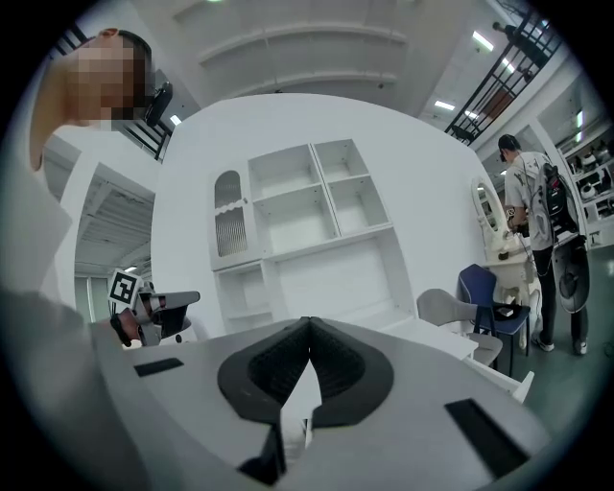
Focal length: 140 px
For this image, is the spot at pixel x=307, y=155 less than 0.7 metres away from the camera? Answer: no
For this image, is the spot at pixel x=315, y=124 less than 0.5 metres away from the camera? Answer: no
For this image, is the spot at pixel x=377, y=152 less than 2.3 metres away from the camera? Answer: yes
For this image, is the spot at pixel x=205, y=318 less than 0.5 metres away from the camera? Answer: no
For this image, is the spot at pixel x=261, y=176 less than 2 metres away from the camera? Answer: yes
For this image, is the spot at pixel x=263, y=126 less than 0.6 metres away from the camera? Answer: no
